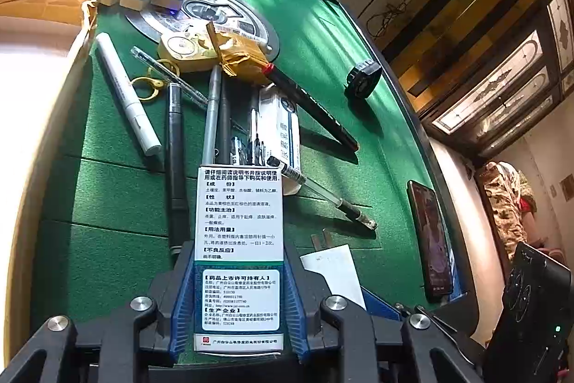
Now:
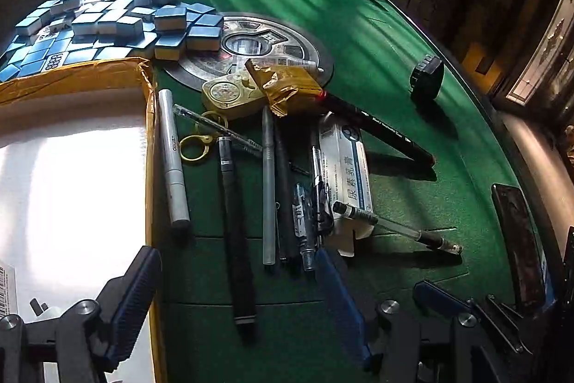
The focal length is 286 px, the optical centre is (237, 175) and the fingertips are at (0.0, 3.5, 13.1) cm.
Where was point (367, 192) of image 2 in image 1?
[297, 156]
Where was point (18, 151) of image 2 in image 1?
out of view
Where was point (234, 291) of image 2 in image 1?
[171, 222]
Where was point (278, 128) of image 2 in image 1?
[225, 86]
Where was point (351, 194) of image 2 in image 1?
[283, 154]
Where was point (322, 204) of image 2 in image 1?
[257, 157]
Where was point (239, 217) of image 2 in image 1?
[181, 156]
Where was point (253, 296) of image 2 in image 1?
[188, 229]
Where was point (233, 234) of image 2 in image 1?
[175, 169]
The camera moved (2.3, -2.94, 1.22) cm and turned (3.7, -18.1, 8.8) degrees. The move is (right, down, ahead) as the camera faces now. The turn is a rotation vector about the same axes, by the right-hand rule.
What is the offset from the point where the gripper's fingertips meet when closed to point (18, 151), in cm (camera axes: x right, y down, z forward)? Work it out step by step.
In image 1: out of view, so can't triangulate
Depth by eye ≈ 21.4 cm
Right of the camera ≈ -20.9 cm
Down from the camera ≈ -2.4 cm
Offset = (right, down, depth) − fingertips = (-20.9, -2.4, 21.4) − (0.0, 3.5, 13.1) = (-20.9, -5.9, 8.3) cm
Between the fingers? no
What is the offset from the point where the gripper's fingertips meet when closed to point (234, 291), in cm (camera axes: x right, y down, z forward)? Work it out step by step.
In image 1: (171, 222)
Lens distortion: too large to triangulate
Depth by eye ≈ 16.9 cm
Right of the camera ≈ -0.2 cm
Down from the camera ≈ 7.3 cm
Offset = (right, down, depth) − fingertips = (-0.2, 7.3, 16.9) − (0.0, 3.5, 13.1) = (-0.2, 3.8, 3.8) cm
Between the fingers? no
